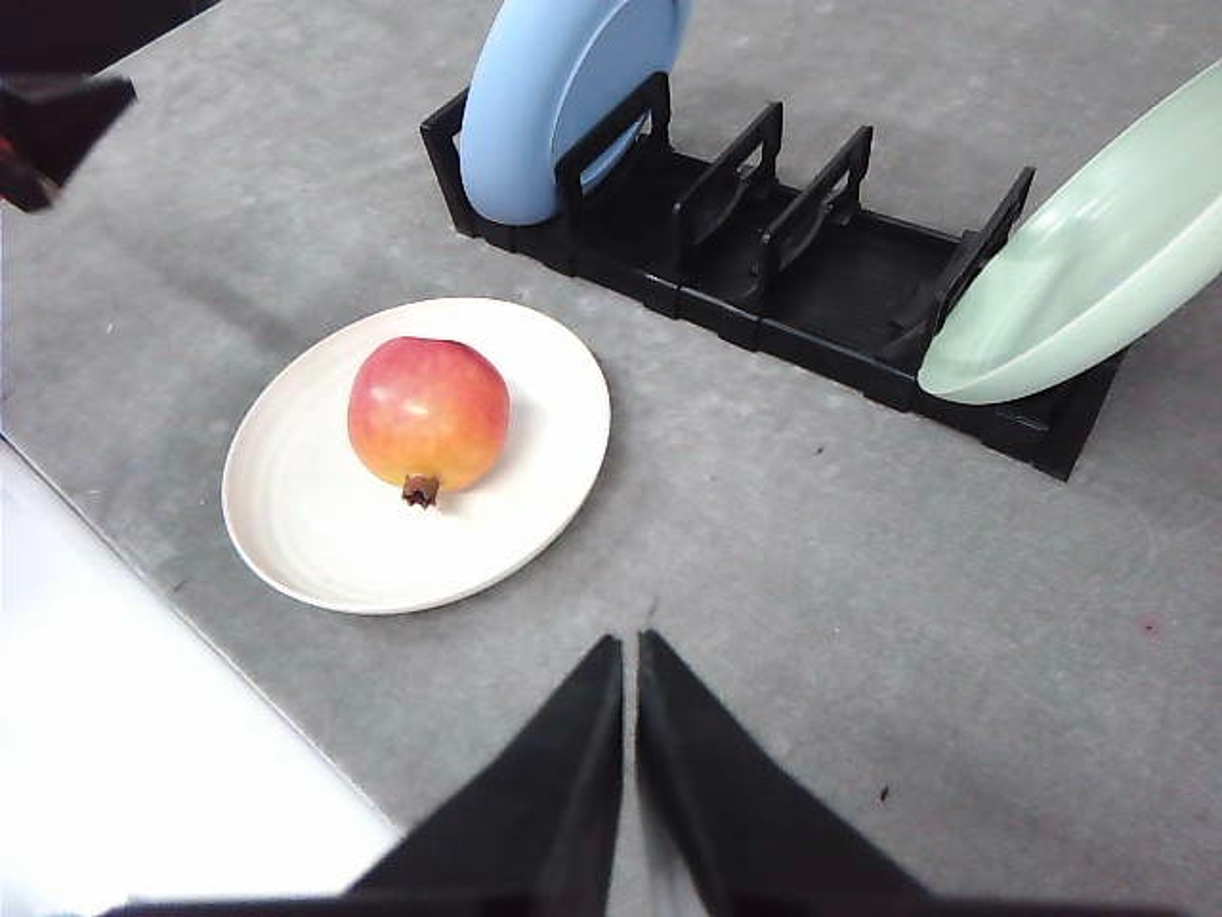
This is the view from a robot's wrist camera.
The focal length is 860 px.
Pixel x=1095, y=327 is 0.12 m above the work surface.
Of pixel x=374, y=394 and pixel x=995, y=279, pixel x=374, y=394 is higher.
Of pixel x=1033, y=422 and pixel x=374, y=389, pixel x=374, y=389 is higher.
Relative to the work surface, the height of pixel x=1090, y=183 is 0.06 m.
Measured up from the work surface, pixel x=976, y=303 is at 0.02 m.
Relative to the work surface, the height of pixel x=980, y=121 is 0.00 m.
